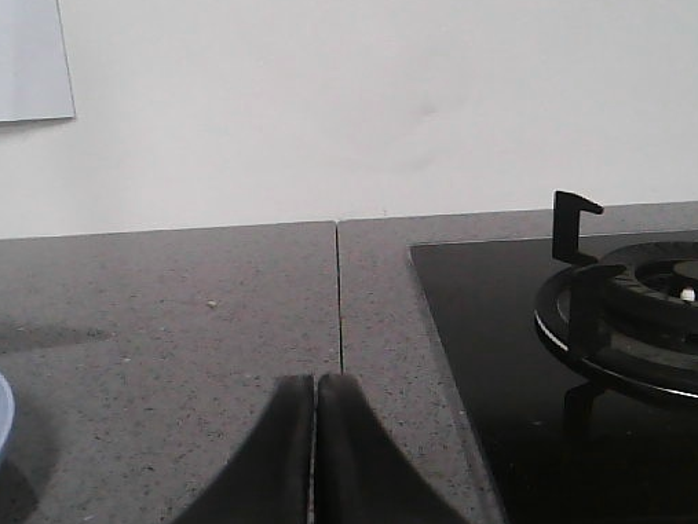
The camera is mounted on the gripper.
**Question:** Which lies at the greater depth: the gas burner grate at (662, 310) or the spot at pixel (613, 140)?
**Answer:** spot at pixel (613, 140)

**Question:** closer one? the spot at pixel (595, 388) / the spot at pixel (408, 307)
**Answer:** spot at pixel (595, 388)

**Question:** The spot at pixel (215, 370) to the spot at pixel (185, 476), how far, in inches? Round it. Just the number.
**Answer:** 4

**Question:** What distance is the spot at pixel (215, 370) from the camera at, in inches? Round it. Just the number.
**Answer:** 15

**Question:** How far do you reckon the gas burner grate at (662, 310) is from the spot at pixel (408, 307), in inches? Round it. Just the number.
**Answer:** 6

